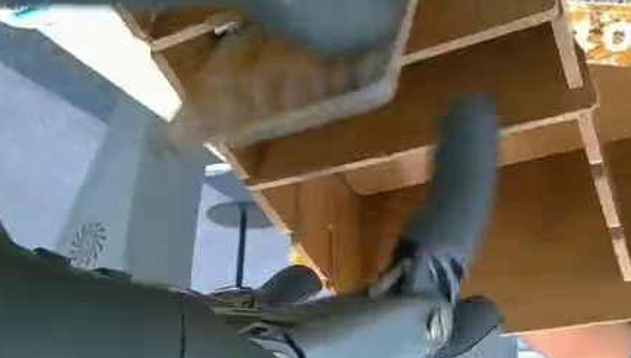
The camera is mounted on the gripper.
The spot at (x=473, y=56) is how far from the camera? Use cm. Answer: 17.3 centimeters
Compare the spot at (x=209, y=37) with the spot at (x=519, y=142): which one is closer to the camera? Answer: the spot at (x=209, y=37)
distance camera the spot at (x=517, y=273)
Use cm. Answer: 21.5 centimeters
